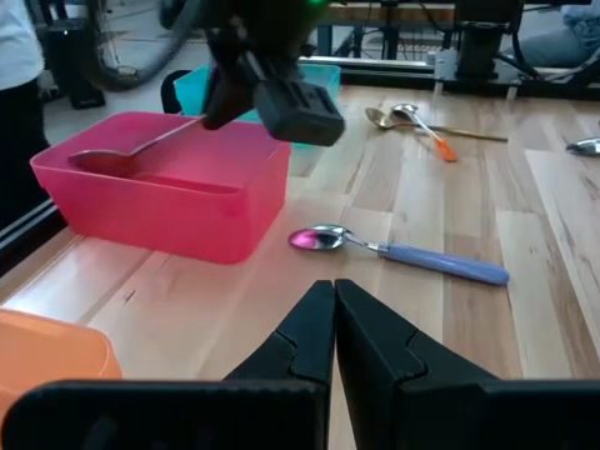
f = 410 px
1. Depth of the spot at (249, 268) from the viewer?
Around 30.6 centimetres
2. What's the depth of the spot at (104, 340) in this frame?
Around 17.0 centimetres
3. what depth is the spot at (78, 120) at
Around 295.6 centimetres
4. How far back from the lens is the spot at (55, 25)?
Around 304.2 centimetres
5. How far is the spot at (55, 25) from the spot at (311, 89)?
Around 364.7 centimetres
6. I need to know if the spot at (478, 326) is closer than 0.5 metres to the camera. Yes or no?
Yes
